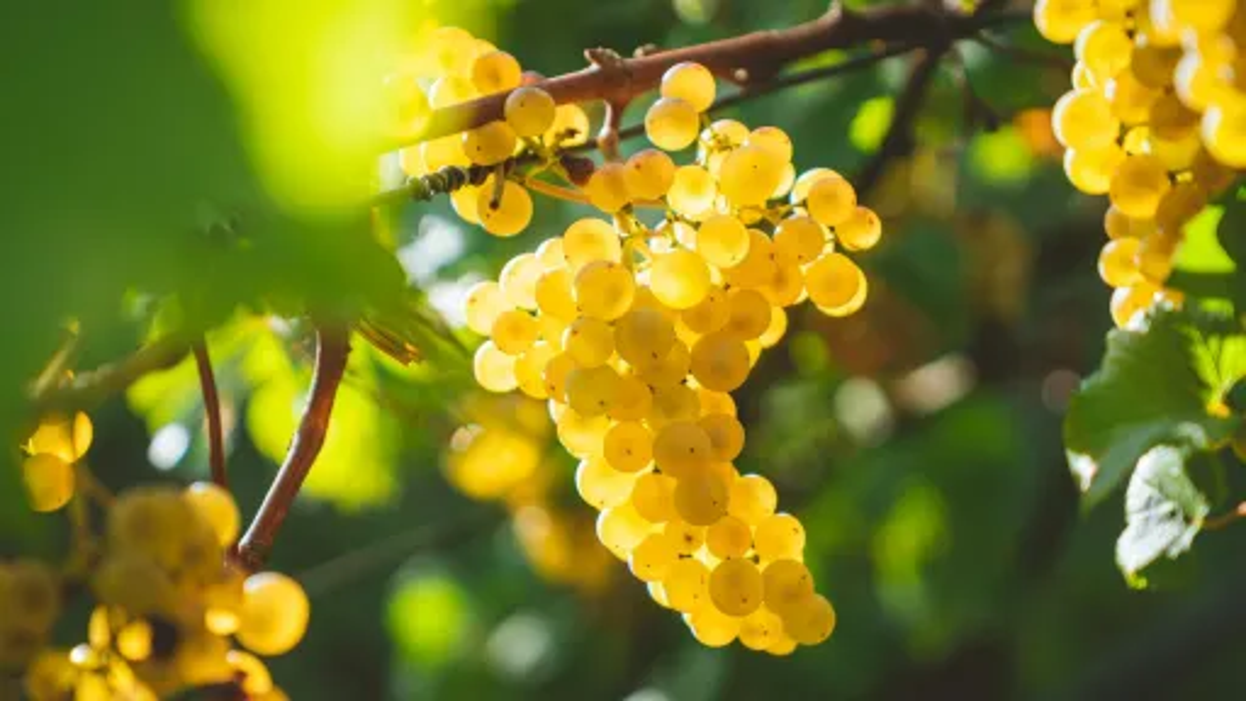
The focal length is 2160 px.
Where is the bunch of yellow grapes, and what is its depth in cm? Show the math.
Position in the image: (680, 356)
Opposite edges: (675, 69), (699, 638)
Span in pixels = sqrt((699 - 675)^2 + (638 - 69)^2) = 570 px
True span ≈ 14.4 cm
Distance from the camera = focal length * true span / span in pixels = 2160 * 14.4 / 570 = 54.6 cm
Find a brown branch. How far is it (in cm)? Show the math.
Position in the image: (298, 449)
Opposite edges: (249, 570), (346, 329)
Span in pixels = sqrt((346 - 249)^2 + (570 - 329)^2) = 260 px
True span ≈ 6.5 cm
Distance from the camera = focal length * true span / span in pixels = 2160 * 6.5 / 260 = 54.0 cm
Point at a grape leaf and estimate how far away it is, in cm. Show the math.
Position in the image: (1159, 512)
Opposite edges: (1137, 585), (1179, 449)
Span in pixels = sqrt((1179 - 1137)^2 + (585 - 449)^2) = 142 px
True span ≈ 3.8 cm
Distance from the camera = focal length * true span / span in pixels = 2160 * 3.8 / 142 = 57.8 cm
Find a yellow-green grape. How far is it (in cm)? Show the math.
Position in the image: (273, 614)
Opposite edges: (268, 655), (276, 573)
Span in pixels = sqrt((276 - 268)^2 + (655 - 573)^2) = 82 px
True span ≈ 1.8 cm
Distance from the camera = focal length * true span / span in pixels = 2160 * 1.8 / 82 = 47.4 cm
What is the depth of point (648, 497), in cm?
54.2
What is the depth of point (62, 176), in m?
0.348
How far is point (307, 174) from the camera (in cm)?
35.3
